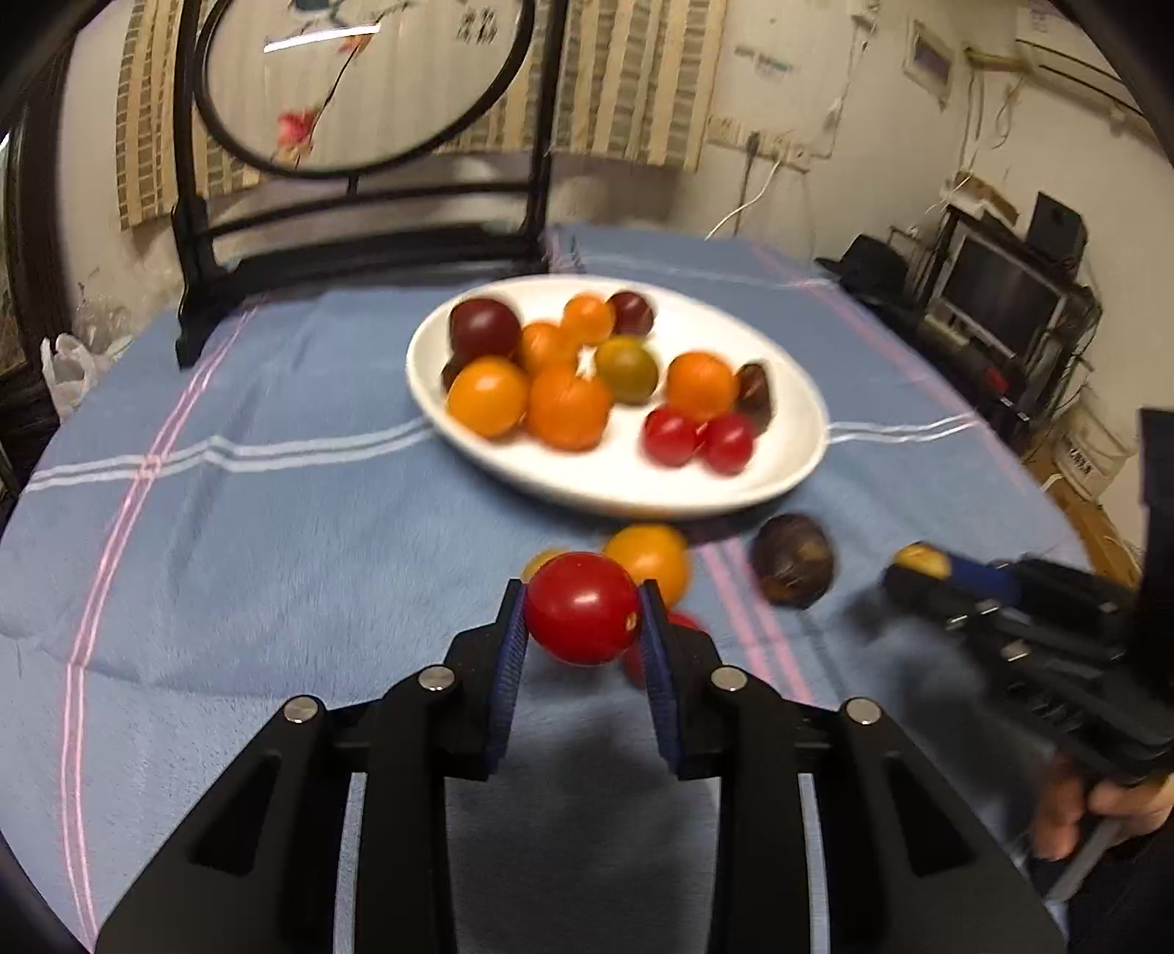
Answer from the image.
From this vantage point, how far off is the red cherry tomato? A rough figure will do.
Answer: Roughly 10 cm from the viewpoint.
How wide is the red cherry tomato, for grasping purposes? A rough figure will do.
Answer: Close to 3 cm.
